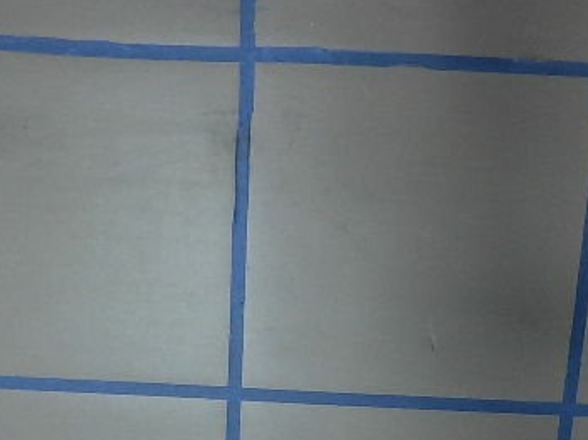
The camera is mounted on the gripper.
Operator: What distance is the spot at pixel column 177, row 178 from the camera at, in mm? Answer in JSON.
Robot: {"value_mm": 529}
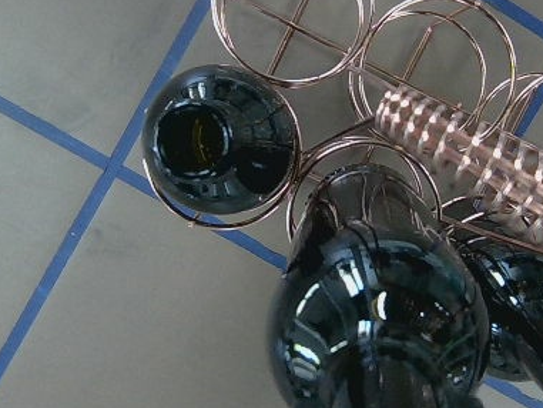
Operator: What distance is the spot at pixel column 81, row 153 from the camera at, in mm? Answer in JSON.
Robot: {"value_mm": 480}
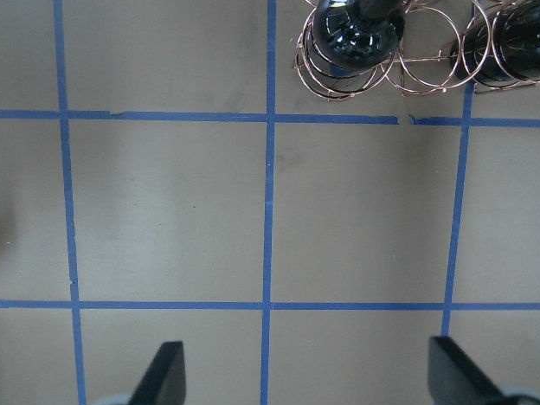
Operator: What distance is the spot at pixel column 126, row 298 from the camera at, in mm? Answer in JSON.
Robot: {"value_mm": 519}
